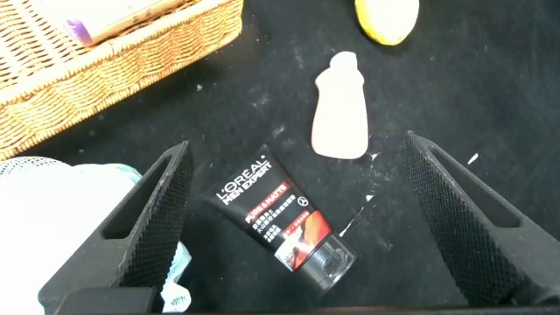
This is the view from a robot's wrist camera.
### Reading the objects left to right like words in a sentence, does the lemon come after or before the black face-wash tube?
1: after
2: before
1

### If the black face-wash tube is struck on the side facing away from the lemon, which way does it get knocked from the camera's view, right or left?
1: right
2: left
1

